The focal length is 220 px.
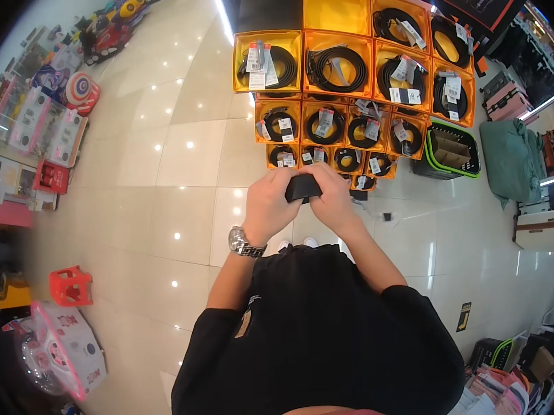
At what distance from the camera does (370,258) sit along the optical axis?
35.9 cm

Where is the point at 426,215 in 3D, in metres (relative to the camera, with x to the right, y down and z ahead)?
(1.228, 0.053, 1.451)

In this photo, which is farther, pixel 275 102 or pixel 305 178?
pixel 275 102

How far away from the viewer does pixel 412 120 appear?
0.595 meters

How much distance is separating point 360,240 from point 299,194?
133 millimetres

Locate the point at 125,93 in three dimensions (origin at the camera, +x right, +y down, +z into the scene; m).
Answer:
(-1.957, -1.493, 1.943)

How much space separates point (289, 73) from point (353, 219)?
1.074 feet

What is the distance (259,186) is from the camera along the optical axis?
1.076ft

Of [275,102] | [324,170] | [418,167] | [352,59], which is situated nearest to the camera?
[324,170]

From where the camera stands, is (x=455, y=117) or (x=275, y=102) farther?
(x=275, y=102)

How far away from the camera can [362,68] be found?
0.366 m

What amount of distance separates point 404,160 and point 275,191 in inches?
62.00

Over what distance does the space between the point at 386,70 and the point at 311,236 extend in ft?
4.018

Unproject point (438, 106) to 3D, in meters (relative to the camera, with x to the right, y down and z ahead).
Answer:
(0.387, -0.250, 0.363)

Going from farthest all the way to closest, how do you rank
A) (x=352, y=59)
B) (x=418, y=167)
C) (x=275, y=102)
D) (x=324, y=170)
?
(x=418, y=167), (x=275, y=102), (x=352, y=59), (x=324, y=170)

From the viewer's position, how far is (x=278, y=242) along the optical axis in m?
1.544

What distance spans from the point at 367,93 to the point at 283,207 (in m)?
0.314

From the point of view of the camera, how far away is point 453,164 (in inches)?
45.27

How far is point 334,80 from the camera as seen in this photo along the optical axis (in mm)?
415

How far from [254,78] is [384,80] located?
28.7cm

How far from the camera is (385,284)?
35.7 cm

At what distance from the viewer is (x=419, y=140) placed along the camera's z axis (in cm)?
61.6

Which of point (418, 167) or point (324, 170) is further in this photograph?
point (418, 167)
